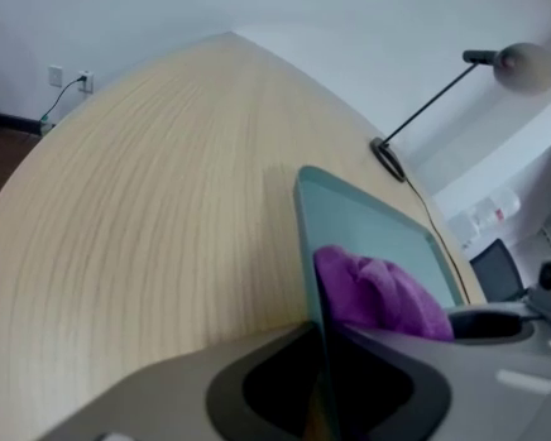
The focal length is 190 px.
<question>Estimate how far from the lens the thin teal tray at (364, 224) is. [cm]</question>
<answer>Looks like 20.7 cm.</answer>
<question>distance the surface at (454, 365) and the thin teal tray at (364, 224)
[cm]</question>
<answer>~18.4 cm</answer>
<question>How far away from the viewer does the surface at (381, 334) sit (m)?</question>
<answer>Its depth is about 0.075 m.</answer>
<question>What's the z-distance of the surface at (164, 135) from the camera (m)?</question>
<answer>Depth: 0.136 m.</answer>
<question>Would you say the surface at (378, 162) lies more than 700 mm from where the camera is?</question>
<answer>No</answer>
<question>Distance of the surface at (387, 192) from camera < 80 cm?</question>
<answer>Yes</answer>
